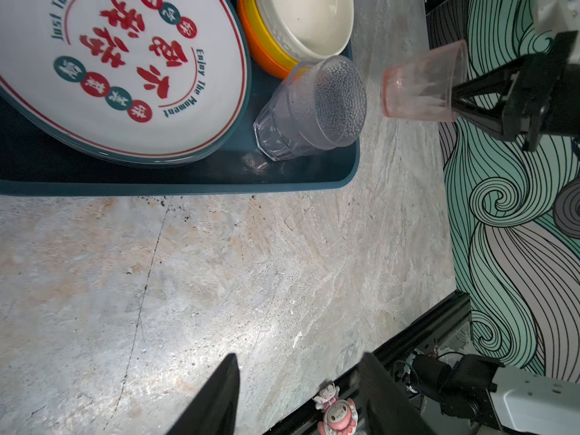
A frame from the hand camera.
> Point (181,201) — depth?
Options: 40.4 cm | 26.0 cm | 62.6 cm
26.0 cm
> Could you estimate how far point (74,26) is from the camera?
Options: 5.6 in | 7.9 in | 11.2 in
7.9 in
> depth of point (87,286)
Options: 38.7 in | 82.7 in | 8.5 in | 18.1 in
8.5 in
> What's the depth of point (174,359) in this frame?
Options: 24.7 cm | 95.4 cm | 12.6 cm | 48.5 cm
24.7 cm
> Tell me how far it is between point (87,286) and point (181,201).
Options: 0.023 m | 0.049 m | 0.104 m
0.104 m
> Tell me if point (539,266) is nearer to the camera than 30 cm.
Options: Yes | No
No
